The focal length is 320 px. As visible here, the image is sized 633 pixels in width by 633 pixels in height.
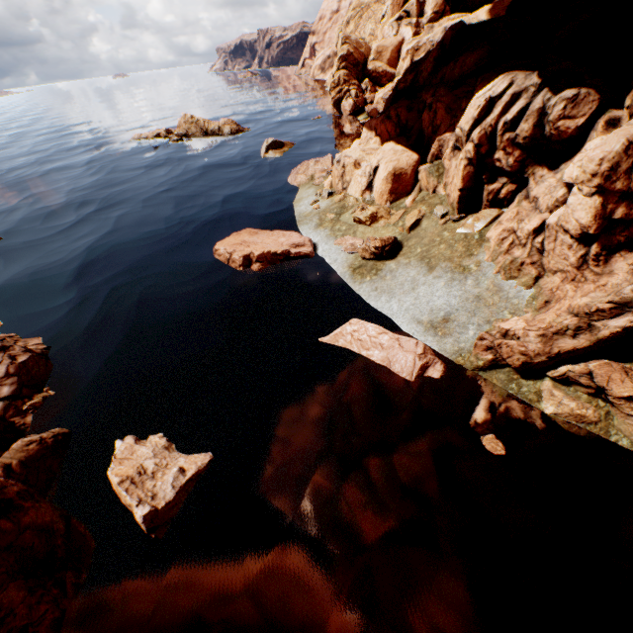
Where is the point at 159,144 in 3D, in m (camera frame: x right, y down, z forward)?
(-20.00, -21.89, 40.38)

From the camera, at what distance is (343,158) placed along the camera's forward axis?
18203 millimetres

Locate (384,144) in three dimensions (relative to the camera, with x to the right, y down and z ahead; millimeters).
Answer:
(3780, -9573, 17656)

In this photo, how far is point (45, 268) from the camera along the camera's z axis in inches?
687

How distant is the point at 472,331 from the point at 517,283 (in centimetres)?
208

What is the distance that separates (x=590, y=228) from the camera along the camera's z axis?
748cm

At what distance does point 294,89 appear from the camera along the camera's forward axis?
7525 cm

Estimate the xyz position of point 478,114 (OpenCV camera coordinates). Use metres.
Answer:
(5.38, -6.73, 10.52)

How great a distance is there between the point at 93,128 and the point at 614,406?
78287 millimetres

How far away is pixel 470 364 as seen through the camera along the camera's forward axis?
9711 millimetres

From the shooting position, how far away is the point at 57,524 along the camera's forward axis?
23.2ft

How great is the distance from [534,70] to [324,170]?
15.3 meters

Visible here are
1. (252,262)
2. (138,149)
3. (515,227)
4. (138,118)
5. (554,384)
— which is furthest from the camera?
(138,118)

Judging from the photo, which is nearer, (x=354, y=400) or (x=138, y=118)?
(x=354, y=400)

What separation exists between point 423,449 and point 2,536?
892 centimetres

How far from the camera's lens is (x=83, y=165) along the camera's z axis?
35594mm

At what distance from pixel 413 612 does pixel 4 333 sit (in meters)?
17.4

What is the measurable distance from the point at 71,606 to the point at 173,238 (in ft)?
54.7

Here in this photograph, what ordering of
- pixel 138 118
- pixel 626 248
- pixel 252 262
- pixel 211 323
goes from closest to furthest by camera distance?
1. pixel 626 248
2. pixel 211 323
3. pixel 252 262
4. pixel 138 118

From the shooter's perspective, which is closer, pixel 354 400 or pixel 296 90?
pixel 354 400

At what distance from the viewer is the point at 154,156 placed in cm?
3556

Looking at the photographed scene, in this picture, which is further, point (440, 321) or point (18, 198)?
point (18, 198)

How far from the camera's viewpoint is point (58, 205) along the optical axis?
25.7 metres
